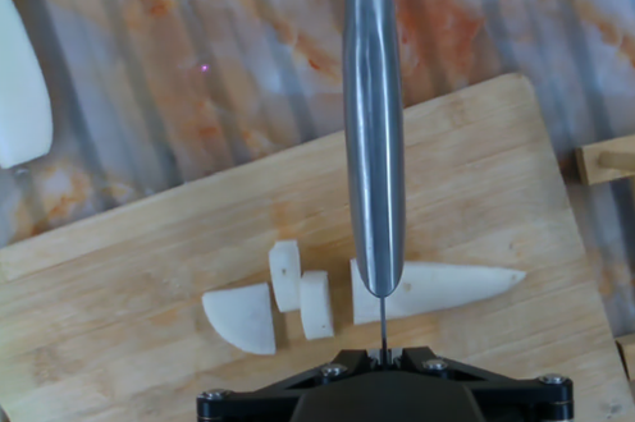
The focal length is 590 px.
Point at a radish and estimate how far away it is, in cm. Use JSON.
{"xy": [236, 307], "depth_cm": 31.2}
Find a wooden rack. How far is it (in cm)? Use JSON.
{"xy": [608, 166], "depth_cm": 31.5}
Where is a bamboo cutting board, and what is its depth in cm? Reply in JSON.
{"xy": [101, 352], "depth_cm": 32.3}
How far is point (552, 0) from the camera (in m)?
0.34
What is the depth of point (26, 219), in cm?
34.1
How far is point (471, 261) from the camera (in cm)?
32.2
